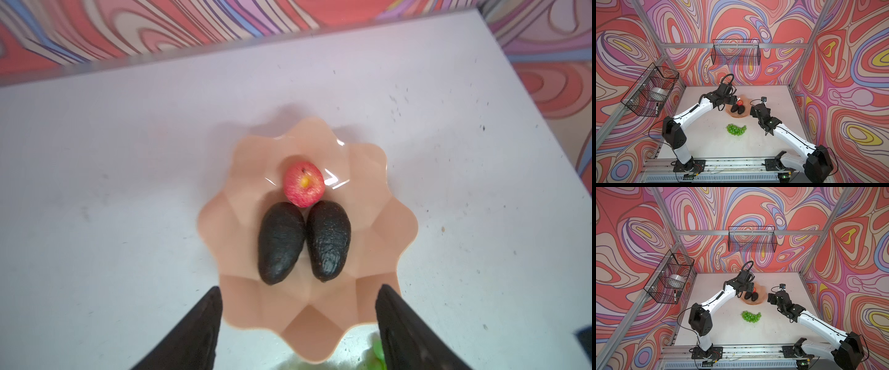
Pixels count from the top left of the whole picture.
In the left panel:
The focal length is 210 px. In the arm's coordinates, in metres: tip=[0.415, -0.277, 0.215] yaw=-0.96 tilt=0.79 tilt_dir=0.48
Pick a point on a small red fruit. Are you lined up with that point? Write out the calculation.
Small red fruit: at (304, 184)
Where the gripper would land if it went straight down: (276, 272)
Gap right in the picture ≈ 0.032 m
Gap up in the picture ≈ 0.100 m
Picture right, in the arm's axes = (cos(yaw), sin(yaw)) = (cos(-0.96), sin(-0.96)) = (0.574, -0.819)
Picture up, in the arm's axes = (-sin(yaw), cos(yaw)) = (0.819, 0.574)
Move = gap right × picture right + gap up × picture up = 0.032 × (0.574, -0.819) + 0.100 × (0.819, 0.574) = (0.100, 0.031) m
Target = tip + move = (0.415, -0.277) + (0.100, 0.031) = (0.515, -0.246) m
Length of the move = √(0.100² + 0.031²) = 0.105 m
Lined up (within 0.02 m)? 0.105 ≥ 0.02, so no
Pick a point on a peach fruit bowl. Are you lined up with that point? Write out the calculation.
Peach fruit bowl: at (400, 224)
Where the gripper would land if it went straight down: (276, 272)
Gap right in the picture ≈ 0.164 m
Gap up in the picture ≈ 0.054 m
Picture right, in the arm's axes = (cos(yaw), sin(yaw)) = (cos(-0.96), sin(-0.96)) = (0.574, -0.819)
Picture up, in the arm's axes = (-sin(yaw), cos(yaw)) = (0.819, 0.574)
Move = gap right × picture right + gap up × picture up = 0.164 × (0.574, -0.819) + 0.054 × (0.819, 0.574) = (0.138, -0.103) m
Target = tip + move = (0.415, -0.277) + (0.138, -0.103) = (0.553, -0.380) m
Length of the move = √(0.138² + (-0.103)²) = 0.172 m
Lined up (within 0.02 m)? 0.172 ≥ 0.02, so no
